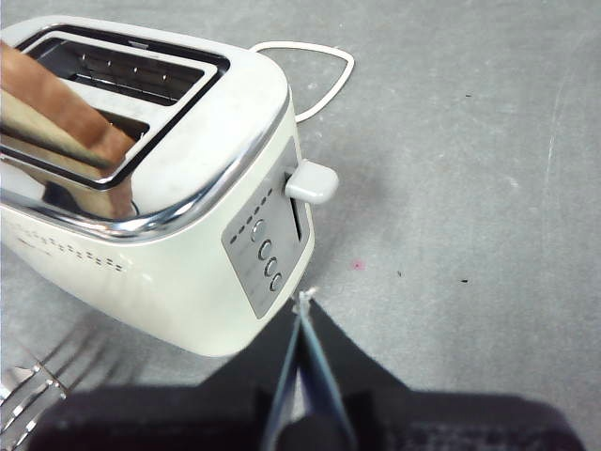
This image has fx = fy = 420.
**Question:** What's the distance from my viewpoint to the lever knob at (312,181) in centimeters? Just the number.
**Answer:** 26.7

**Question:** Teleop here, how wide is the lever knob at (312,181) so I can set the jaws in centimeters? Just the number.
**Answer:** 3.0

